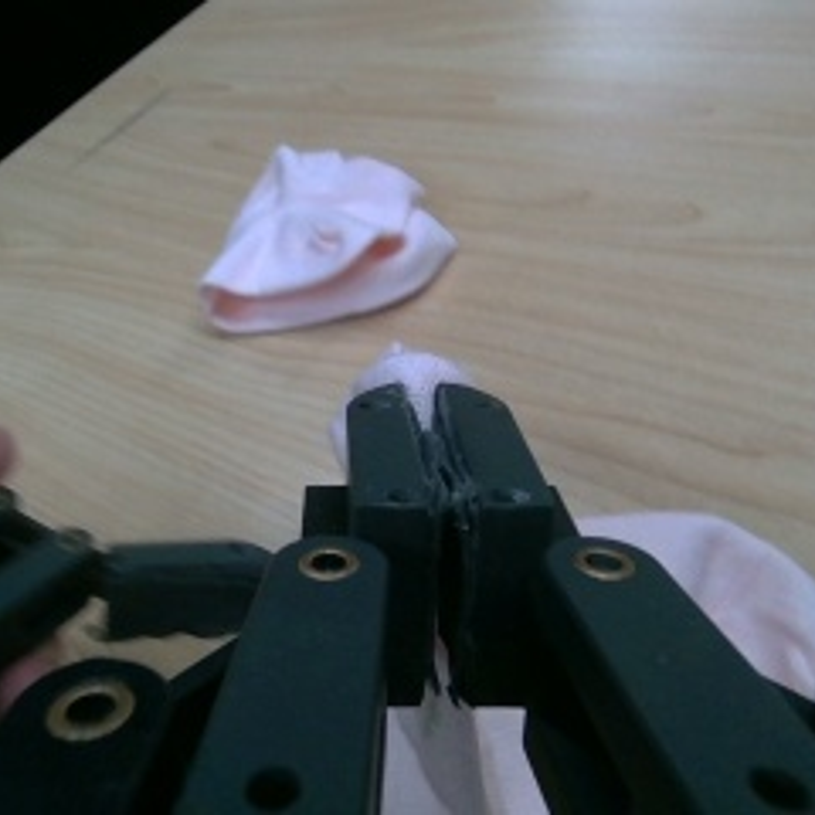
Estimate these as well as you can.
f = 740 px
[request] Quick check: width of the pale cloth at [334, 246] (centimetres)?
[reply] 8.8 cm
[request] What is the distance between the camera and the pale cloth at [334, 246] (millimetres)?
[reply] 266 mm
